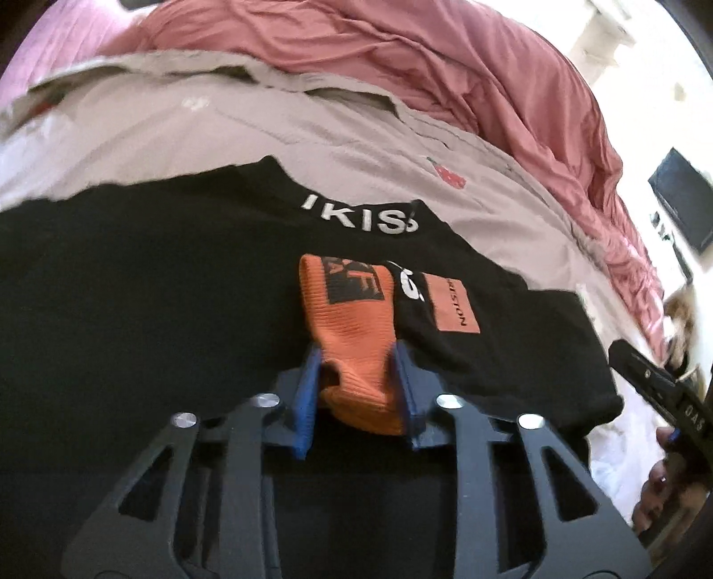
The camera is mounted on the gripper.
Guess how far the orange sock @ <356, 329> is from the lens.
0.125m

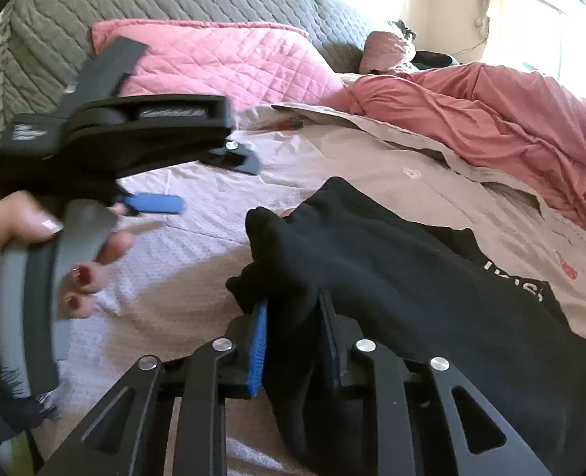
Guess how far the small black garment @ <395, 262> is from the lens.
0.175m

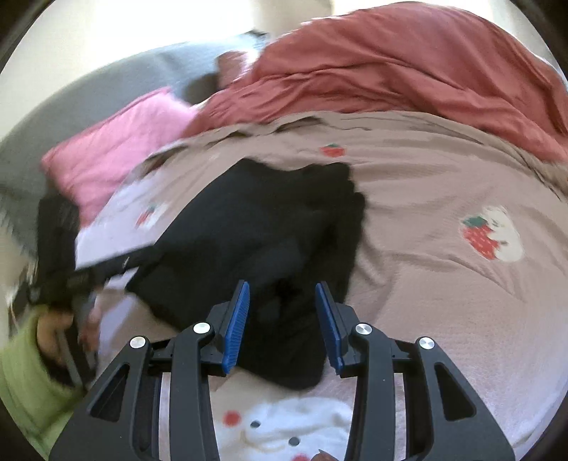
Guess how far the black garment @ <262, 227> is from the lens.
0.198m

